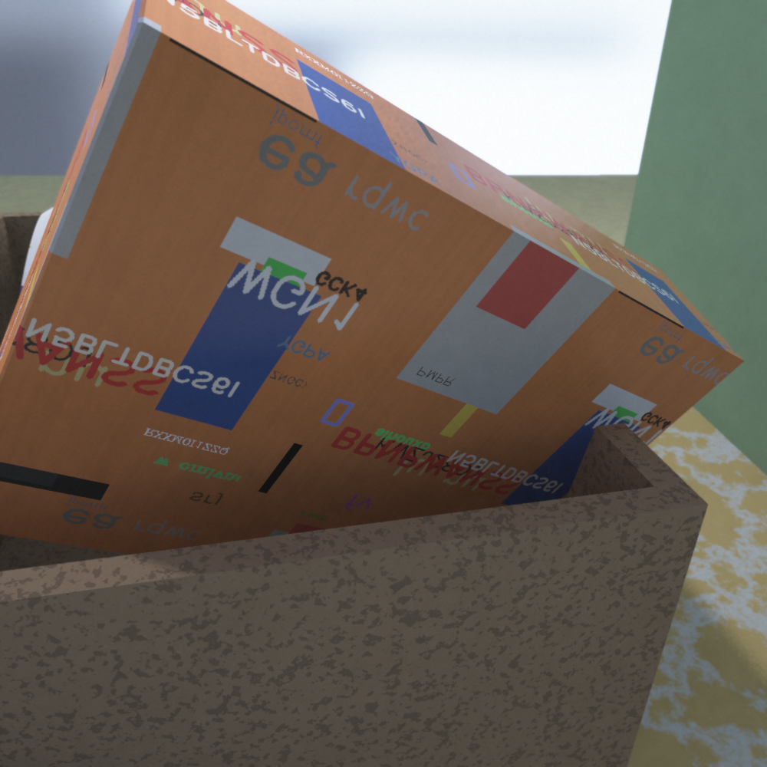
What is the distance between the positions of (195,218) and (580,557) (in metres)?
0.144

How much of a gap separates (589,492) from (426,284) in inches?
4.54

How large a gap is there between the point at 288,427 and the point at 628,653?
13.8 cm

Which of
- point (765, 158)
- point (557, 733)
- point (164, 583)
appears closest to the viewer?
point (164, 583)

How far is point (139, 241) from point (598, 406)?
15.9 cm

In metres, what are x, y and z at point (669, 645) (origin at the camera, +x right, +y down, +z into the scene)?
(0.156, 0.143, 0.368)

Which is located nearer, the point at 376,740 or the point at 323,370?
the point at 323,370

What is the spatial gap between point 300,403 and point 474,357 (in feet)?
0.180

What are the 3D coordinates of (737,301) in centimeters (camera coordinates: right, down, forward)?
(28.2, -6.6, 53.8)

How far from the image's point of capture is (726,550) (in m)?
0.437

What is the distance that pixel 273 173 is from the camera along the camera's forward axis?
0.501 ft

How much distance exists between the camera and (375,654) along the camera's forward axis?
0.660 feet

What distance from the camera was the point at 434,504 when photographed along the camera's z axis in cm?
25.3

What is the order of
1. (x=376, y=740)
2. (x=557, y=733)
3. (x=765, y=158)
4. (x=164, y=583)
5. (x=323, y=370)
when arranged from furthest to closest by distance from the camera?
(x=765, y=158) > (x=557, y=733) > (x=376, y=740) > (x=323, y=370) > (x=164, y=583)

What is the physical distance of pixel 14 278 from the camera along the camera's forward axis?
0.492m

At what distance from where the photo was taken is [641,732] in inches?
12.66

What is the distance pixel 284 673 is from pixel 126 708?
1.74 inches

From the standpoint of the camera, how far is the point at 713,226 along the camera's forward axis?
564 millimetres

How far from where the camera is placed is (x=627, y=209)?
3.972 m

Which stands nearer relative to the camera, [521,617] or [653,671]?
[521,617]

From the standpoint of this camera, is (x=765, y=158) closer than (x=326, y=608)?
No

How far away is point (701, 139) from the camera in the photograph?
0.576m

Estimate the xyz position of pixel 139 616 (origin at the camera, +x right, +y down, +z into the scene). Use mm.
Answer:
(-63, 60, 174)
